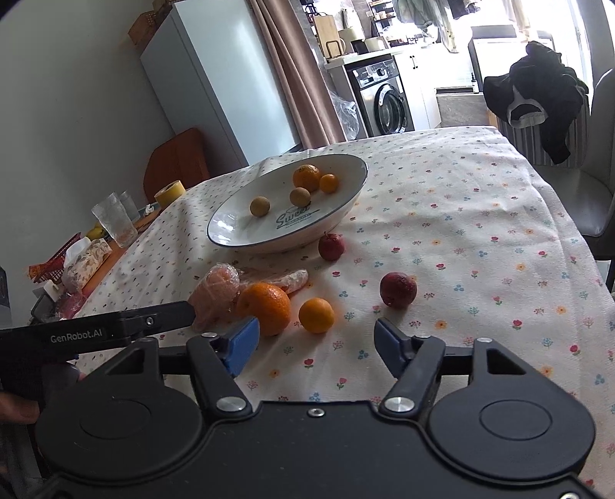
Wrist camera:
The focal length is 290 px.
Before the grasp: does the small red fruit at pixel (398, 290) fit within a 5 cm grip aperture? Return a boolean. True
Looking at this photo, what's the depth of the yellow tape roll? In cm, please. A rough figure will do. 63
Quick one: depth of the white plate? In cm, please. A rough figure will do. 35
